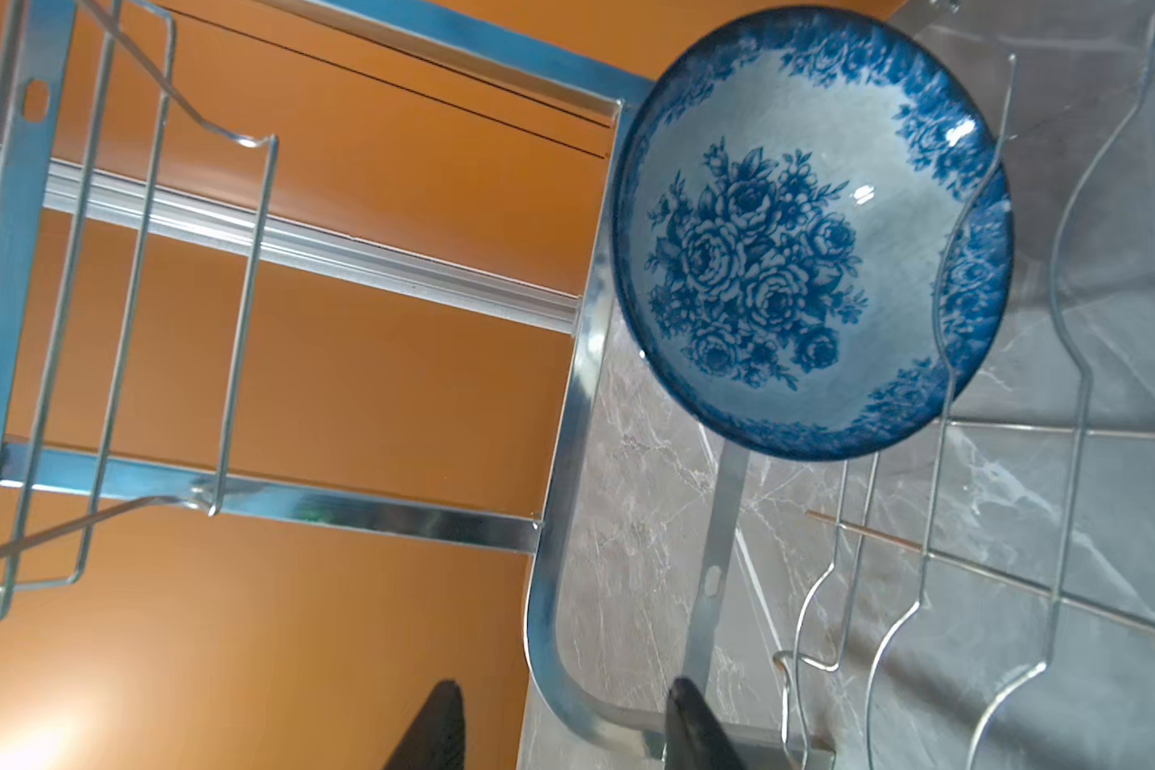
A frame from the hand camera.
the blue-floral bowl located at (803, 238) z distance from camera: 19.1 centimeters.
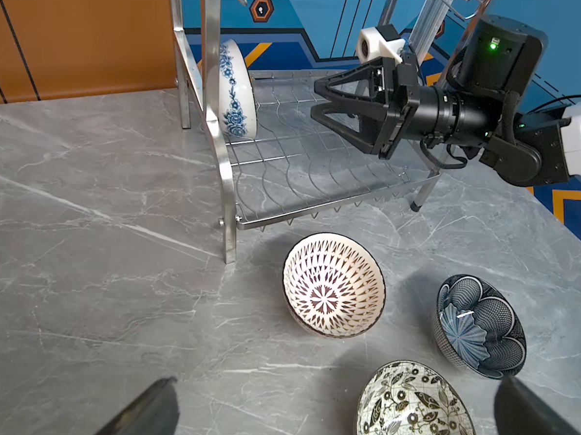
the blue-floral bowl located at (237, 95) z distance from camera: 39.1 centimeters.
